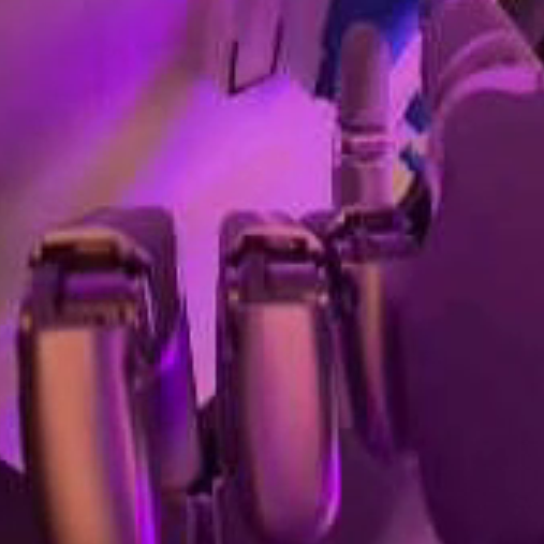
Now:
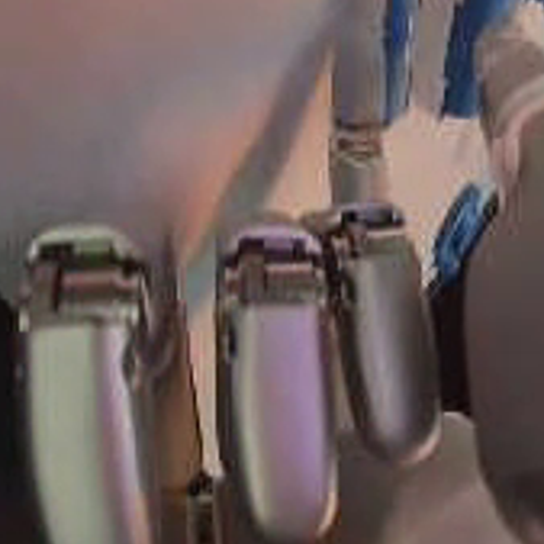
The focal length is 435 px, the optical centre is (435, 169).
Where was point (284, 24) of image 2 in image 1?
out of view
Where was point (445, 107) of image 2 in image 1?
[320, 84]
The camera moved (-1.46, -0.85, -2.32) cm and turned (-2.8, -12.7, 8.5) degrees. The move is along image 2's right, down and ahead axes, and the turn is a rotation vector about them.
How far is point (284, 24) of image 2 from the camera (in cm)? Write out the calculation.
Same point in image 1: out of view, so can't triangulate
Depth ≈ 11.0 cm
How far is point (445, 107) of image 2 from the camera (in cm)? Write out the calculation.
Same point in image 1: (320, 84)
Lens distortion: too large to triangulate
Depth ≈ 18.2 cm
